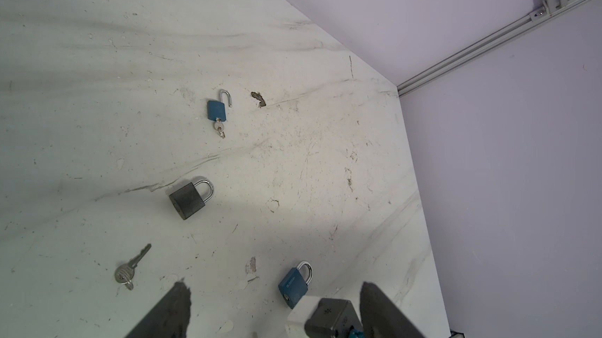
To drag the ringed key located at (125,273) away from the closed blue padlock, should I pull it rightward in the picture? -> no
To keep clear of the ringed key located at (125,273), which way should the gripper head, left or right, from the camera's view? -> right
